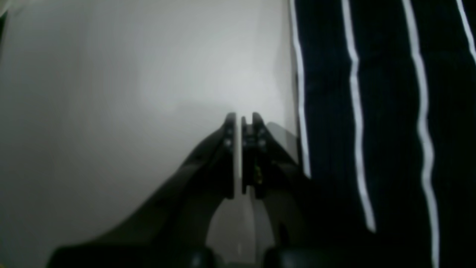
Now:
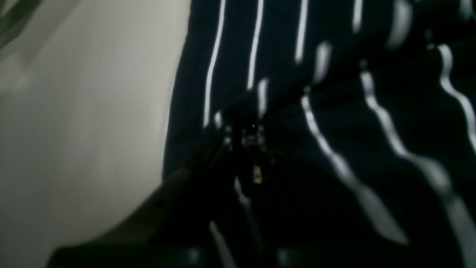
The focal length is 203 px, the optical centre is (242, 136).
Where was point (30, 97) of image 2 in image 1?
[94, 29]
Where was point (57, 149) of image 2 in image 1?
[124, 78]
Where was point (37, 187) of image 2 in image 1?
[100, 112]
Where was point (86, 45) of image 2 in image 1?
out of view
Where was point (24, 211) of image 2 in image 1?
[84, 134]
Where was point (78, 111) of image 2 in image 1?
[150, 43]
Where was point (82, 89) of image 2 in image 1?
[155, 23]
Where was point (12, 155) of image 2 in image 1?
[71, 83]
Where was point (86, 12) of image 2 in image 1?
out of view
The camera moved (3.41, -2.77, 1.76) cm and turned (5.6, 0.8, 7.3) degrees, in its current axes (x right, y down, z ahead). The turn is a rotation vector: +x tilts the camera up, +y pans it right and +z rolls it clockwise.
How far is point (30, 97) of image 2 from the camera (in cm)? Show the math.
In image 1: (94, 29)
Lens distortion: small
Corrected for the turn = (94, 29) rotated by (-5.6, -0.8, -7.3) degrees = (85, 71)
Parallax in x = 85 - 30 = 55 px
Pixels from centre = 85 - 242 = -157 px
Depth = (focal length * move right - pixels from centre * move ahead) / parallax = (203 * 3.41 - (-157) * 1.76) / 55 = (692.23 - (-276.32)) / 55 = 968.55 / 55 = 17.6 cm
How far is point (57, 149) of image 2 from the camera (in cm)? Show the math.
In image 1: (124, 78)
Lens distortion: small
Corrected for the turn = (124, 78) rotated by (-5.6, -0.8, -7.3) degrees = (117, 114)
Parallax in x = 117 - 57 = 60 px
Pixels from centre = 117 - 242 = -125 px
Depth = (focal length * move right - pixels from centre * move ahead) / parallax = (203 * 3.41 - (-125) * 1.76) / 60 = (692.23 - (-220)) / 60 = 912.23 / 60 = 15.2 cm
